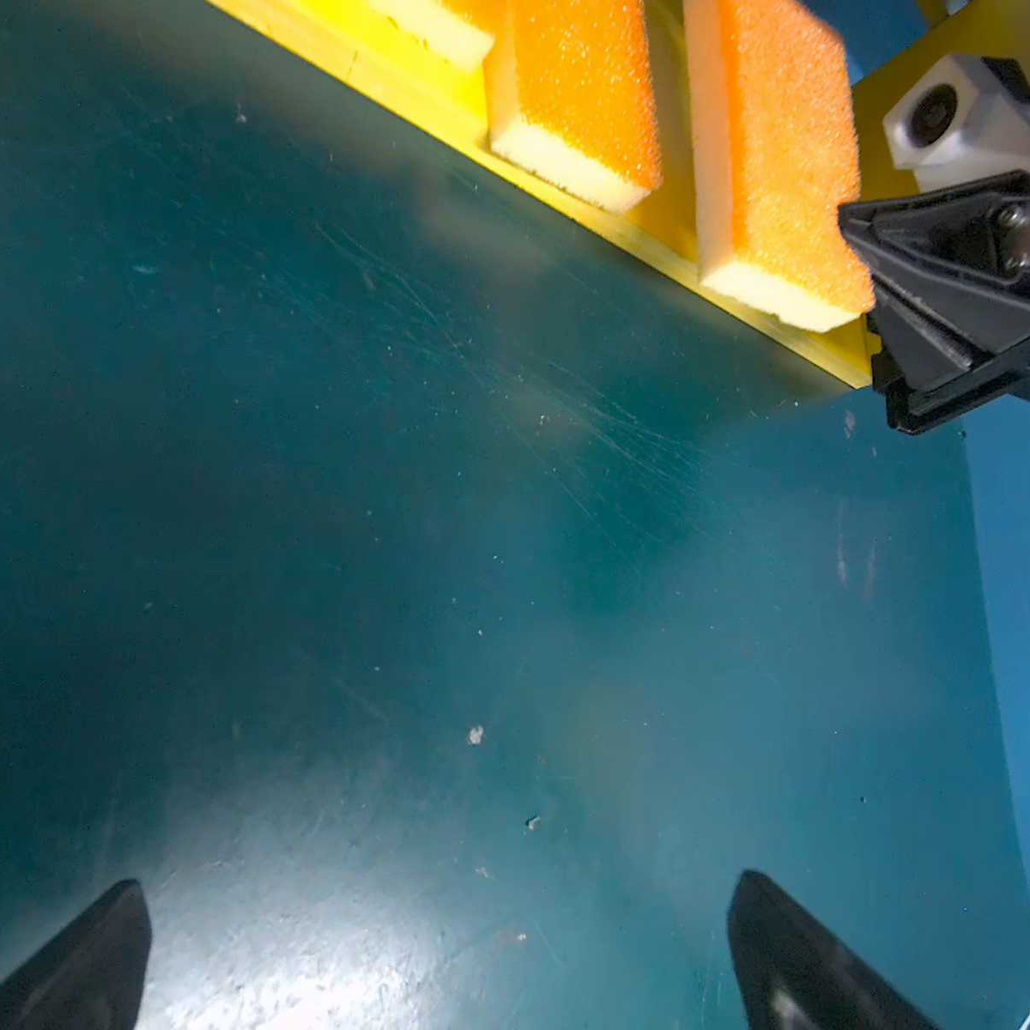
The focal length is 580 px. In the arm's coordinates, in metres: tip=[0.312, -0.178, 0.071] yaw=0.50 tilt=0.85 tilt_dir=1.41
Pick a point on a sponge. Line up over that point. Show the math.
Sponge: pixel (774, 137)
Where the gripper would land: (289, 813)
Offset right in the image ≈ 0.146 m
Offset up in the image ≈ 0.207 m
Image right, in the arm's axes = (cos(yaw), sin(yaw)) = (cos(0.50), sin(0.50)) = (0.878, 0.479)
Image up, in the arm's axes = (-sin(yaw), cos(yaw)) = (-0.479, 0.878)
Move = offset right × image right + offset up × image up = 0.146 × (0.878, 0.479) + 0.207 × (-0.479, 0.878) = (0.029, 0.252) m
Target = tip + move = (0.312, -0.178) + (0.029, 0.252) = (0.341, 0.074) m
Distance to move = √(0.029² + 0.252²) = 0.254 m
Lined up already (within 0.02 m)? 0.254 ≥ 0.02, so no
